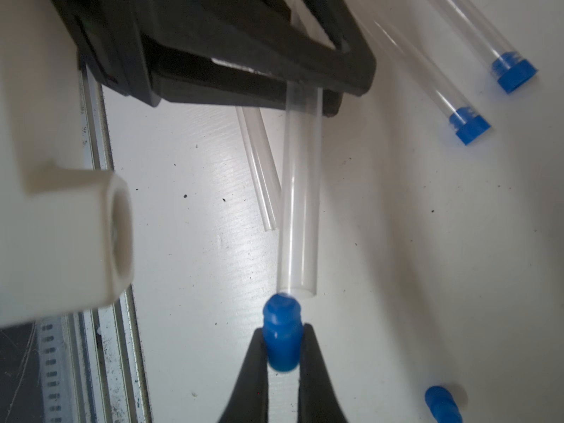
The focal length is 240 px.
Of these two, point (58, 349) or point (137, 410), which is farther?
point (58, 349)

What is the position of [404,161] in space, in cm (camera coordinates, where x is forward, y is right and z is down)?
(17.1, 8.7, -3.4)

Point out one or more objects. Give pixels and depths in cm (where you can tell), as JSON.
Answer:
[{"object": "clear tube", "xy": [298, 202]}, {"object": "loose stopper", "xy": [441, 403], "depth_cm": 14.6}, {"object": "table", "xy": [409, 256], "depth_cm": 16.8}]

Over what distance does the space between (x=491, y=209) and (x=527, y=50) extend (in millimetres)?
100

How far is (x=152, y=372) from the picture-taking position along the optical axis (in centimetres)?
21.5

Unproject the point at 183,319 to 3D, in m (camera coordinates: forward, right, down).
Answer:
(0.209, -0.088, 0.089)

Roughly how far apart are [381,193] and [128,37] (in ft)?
0.53

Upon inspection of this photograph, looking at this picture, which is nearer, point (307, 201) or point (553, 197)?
point (307, 201)

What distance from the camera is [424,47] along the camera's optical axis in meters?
0.17

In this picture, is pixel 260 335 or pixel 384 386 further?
pixel 384 386

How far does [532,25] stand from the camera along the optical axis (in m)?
0.16

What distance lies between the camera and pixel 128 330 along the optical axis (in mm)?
223

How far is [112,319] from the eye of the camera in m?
0.23

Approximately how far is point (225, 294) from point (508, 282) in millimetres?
198

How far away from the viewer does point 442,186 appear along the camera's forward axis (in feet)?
0.54

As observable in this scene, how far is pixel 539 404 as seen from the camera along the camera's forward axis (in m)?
0.15

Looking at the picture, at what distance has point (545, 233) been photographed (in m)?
0.15

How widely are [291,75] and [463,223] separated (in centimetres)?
15.0
